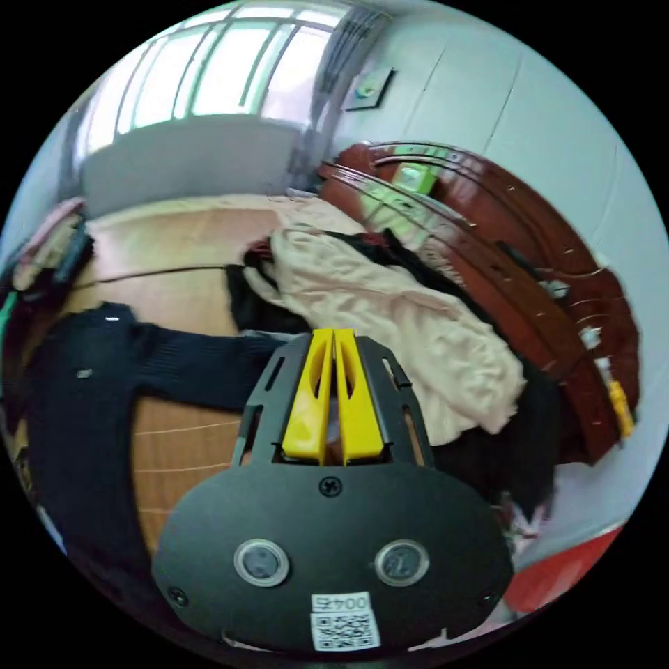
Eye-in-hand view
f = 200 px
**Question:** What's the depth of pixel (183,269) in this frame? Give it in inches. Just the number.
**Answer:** 16.4

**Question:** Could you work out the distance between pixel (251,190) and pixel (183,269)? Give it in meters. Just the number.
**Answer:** 1.413

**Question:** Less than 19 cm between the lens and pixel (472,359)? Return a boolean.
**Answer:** false

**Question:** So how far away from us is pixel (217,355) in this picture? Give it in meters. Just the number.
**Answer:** 0.301

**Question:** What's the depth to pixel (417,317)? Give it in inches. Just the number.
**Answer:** 13.9

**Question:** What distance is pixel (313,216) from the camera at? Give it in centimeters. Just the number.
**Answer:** 81.5

